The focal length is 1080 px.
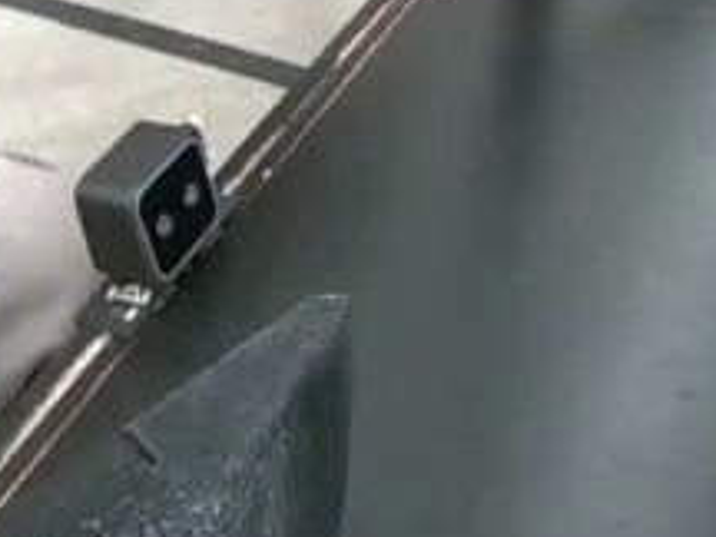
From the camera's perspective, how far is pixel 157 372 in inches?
15.61

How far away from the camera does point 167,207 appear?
404mm

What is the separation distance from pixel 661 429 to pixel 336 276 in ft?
0.44

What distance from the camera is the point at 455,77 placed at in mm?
509

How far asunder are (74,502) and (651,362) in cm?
33.7

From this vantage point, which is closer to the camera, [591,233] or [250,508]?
[250,508]

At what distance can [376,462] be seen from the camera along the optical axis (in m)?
0.36

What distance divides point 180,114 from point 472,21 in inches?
53.22

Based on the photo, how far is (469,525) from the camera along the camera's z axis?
34.4 cm

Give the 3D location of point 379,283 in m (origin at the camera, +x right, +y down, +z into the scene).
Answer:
(0.009, 0.005, 0.418)

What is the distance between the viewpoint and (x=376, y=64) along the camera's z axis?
0.52 meters

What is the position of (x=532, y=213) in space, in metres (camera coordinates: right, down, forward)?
(0.072, -0.023, 0.440)

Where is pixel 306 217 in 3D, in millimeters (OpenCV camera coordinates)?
(-20, -22, 446)

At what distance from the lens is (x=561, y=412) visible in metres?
0.37

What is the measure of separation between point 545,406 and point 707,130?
17.3 centimetres

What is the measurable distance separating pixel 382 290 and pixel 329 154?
85 millimetres

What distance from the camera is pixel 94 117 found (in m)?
1.86

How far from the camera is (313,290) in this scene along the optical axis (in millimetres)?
419

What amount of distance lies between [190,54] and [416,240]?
1611mm
